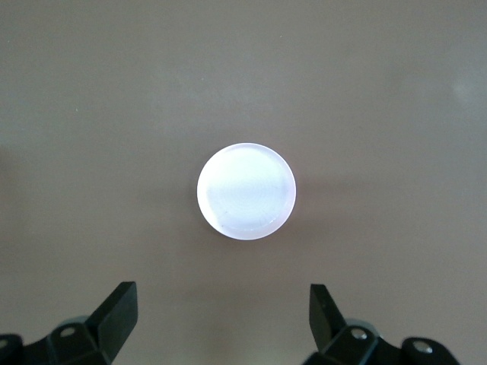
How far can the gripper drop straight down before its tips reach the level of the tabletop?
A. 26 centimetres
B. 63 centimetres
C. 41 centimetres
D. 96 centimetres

C

